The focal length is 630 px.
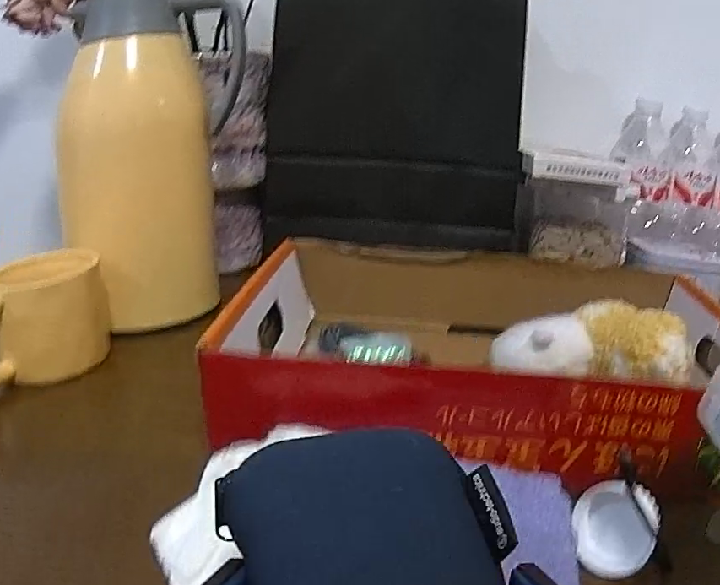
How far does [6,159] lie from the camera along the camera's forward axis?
76.2cm

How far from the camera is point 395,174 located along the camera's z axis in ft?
2.073

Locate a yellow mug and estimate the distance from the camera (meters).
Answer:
(46, 317), 0.412 meters

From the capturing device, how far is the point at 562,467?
0.299 metres

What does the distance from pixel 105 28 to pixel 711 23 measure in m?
0.673

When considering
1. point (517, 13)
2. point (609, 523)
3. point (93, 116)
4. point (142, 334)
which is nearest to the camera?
point (609, 523)

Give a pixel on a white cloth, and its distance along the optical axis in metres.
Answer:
(192, 534), 0.242 metres

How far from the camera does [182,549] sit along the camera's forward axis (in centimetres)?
23.6

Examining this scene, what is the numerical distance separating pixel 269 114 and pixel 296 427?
0.416 meters

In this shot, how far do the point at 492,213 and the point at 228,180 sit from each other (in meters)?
0.271

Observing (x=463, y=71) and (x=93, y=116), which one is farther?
(x=463, y=71)

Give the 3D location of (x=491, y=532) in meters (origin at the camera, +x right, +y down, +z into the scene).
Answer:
(0.034, 0.060, 0.149)

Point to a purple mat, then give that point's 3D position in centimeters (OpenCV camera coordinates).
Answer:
(540,517), at (7.9, 9.6, 25.2)

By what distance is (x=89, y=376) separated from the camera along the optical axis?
435 mm

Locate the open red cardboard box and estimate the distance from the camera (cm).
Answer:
(452, 410), 29.4 cm

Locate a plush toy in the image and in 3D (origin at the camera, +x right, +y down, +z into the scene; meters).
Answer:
[600, 339], at (0.160, 0.027, 0.397)

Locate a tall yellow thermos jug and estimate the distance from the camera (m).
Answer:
[135,186], 0.483 m

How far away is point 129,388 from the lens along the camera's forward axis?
0.418 metres

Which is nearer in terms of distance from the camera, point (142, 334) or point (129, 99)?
point (129, 99)

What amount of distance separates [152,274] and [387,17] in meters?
0.339

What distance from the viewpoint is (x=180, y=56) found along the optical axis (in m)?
0.495

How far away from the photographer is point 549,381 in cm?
28.4

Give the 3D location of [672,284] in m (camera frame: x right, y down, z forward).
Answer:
(0.263, -0.016, 0.488)
